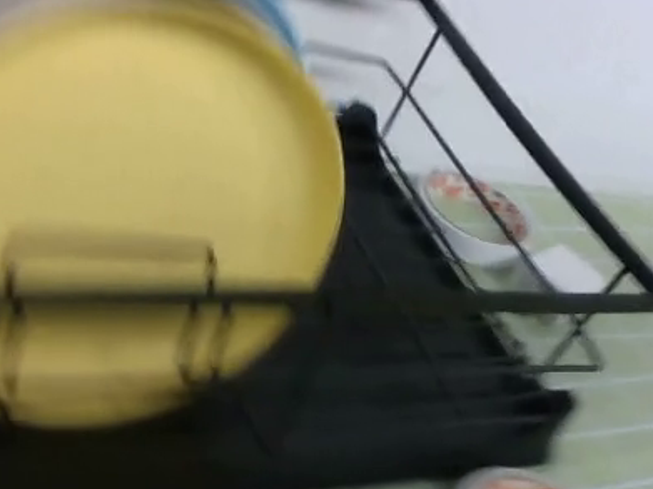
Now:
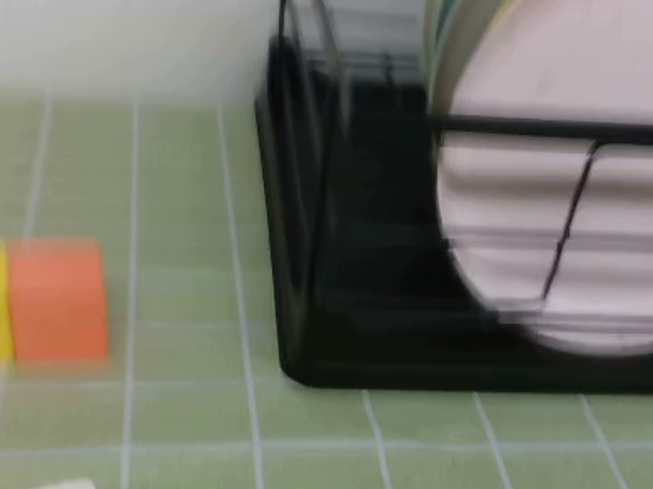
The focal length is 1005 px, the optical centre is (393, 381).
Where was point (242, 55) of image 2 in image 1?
out of view
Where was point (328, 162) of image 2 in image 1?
out of view
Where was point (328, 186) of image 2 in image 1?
out of view
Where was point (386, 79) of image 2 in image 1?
out of view
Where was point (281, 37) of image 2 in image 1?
out of view
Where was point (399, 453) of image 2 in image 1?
out of view
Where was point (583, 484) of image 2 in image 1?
out of view
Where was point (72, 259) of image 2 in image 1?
out of view
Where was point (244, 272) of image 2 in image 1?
out of view
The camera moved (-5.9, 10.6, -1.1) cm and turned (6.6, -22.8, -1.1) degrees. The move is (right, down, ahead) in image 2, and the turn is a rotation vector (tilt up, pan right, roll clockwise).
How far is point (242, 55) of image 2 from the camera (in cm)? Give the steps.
Same point in image 1: out of view, so can't triangulate
Depth by eye ≈ 66.5 cm
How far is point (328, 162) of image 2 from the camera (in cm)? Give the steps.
Same point in image 1: out of view, so can't triangulate
Depth by eye ≈ 40.7 cm
